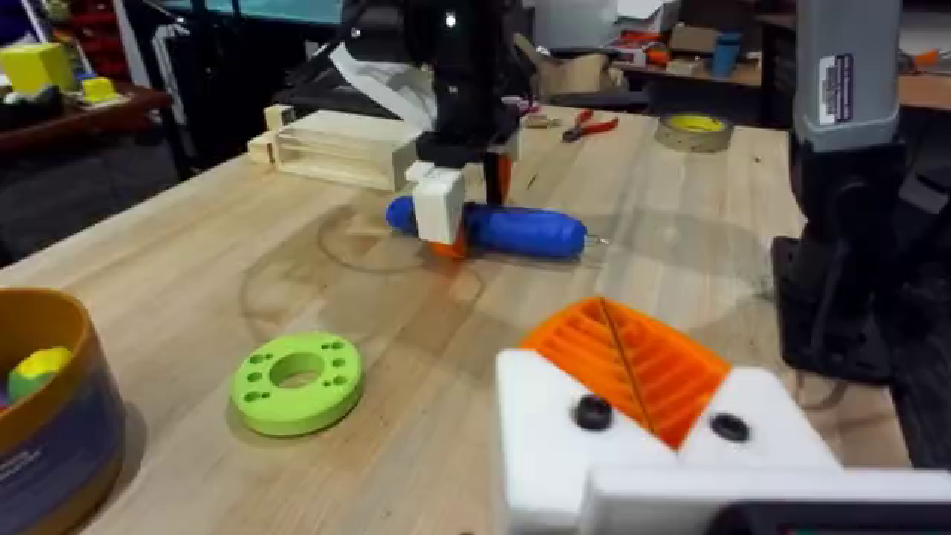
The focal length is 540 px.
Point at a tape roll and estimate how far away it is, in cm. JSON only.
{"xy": [691, 133], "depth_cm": 76.4}
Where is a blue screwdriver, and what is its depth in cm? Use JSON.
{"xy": [510, 229], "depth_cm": 52.2}
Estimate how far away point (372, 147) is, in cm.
66.9
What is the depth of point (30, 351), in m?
0.346
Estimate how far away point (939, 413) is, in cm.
132.7
